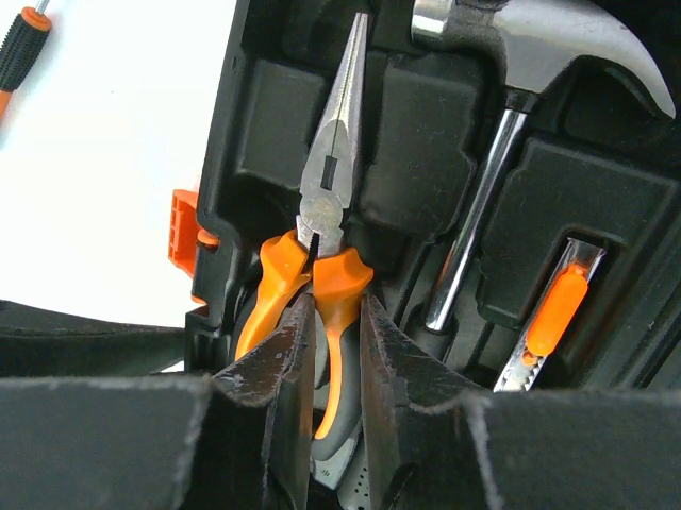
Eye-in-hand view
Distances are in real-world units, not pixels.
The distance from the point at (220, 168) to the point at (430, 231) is 3 inches.
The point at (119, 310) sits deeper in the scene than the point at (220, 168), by 4 inches.
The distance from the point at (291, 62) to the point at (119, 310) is 7 inches.
